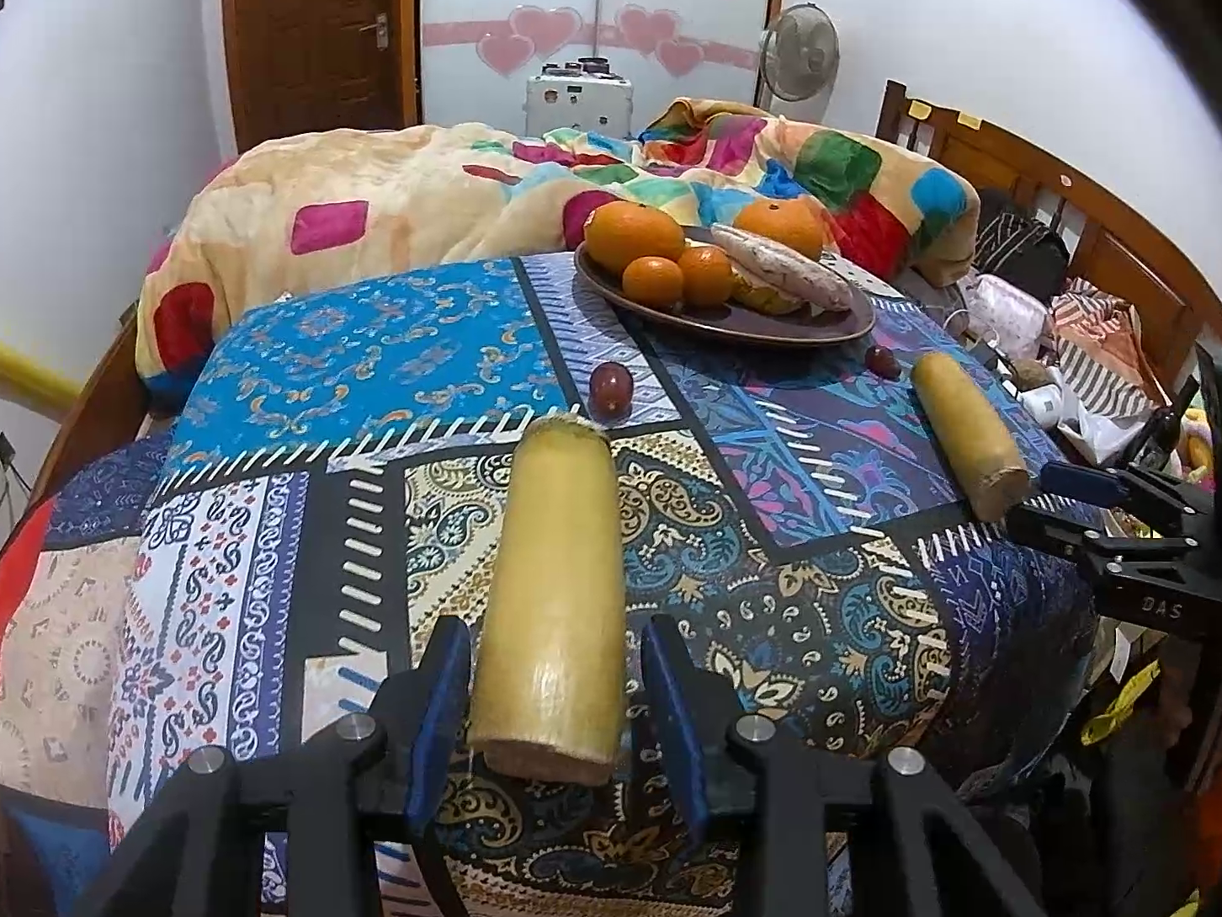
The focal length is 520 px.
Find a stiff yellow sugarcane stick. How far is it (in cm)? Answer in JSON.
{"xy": [554, 648], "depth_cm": 10.7}
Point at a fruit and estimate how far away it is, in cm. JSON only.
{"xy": [619, 234], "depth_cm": 27.1}
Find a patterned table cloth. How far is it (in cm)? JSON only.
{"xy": [329, 504], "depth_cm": 18.2}
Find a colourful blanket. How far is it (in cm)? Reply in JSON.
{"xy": [310, 211], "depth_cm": 48.8}
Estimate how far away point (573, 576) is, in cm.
12.0
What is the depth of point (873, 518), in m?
0.176
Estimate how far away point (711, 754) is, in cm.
7.1
